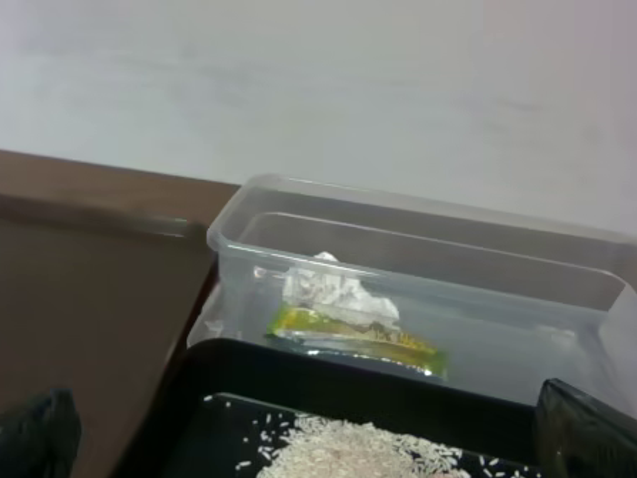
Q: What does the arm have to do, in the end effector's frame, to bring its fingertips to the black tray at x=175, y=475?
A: Go 6.8cm left, 14.9cm down and 11.1cm forward.
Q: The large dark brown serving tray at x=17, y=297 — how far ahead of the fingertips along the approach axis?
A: That'd be 25.5cm.
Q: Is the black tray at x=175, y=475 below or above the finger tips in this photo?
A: The black tray at x=175, y=475 appears below the finger tips in the photo.
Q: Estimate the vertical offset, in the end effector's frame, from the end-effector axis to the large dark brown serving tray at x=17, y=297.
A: Move the gripper 11.7cm down.
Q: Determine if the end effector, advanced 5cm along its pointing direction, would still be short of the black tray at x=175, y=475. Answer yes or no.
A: yes
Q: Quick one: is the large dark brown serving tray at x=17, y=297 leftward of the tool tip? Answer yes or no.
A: yes
